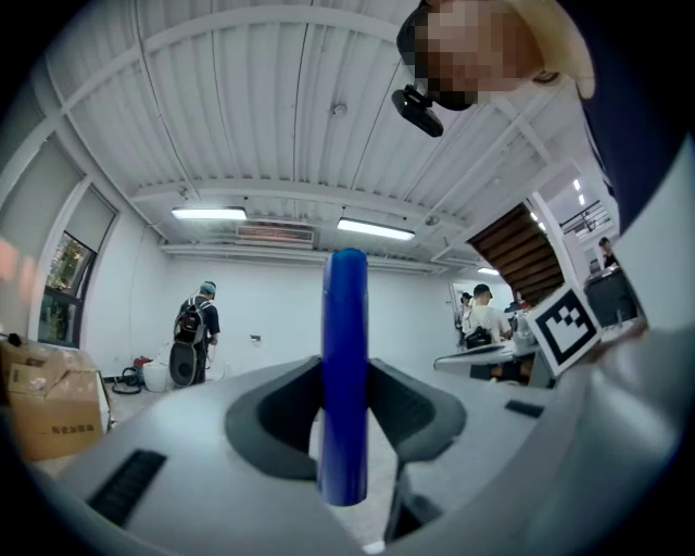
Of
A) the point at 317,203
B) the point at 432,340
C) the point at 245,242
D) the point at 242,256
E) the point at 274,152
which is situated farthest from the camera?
the point at 432,340

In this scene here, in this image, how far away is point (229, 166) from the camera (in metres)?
1.41

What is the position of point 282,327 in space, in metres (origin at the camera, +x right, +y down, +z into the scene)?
(-1.095, 0.861, 2.684)

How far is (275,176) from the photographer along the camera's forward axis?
165.0 centimetres

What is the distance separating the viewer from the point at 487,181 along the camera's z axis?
1.59 m

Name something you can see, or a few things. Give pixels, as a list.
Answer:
- bottle [344, 368]

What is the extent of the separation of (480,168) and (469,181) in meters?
0.23

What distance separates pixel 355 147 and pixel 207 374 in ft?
11.57

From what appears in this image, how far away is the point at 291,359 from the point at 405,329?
2301 millimetres

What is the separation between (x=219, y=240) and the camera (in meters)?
2.45

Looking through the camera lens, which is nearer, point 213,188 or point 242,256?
point 213,188

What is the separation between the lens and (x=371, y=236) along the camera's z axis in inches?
115.69

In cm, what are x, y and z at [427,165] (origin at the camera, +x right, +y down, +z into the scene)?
(92.7, -128.2, 153.3)

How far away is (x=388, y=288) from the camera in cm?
342.9

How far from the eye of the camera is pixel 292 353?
8.469 ft

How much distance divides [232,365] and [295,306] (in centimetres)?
150.8

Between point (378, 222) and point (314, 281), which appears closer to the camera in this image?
point (378, 222)

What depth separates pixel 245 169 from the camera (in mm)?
1503
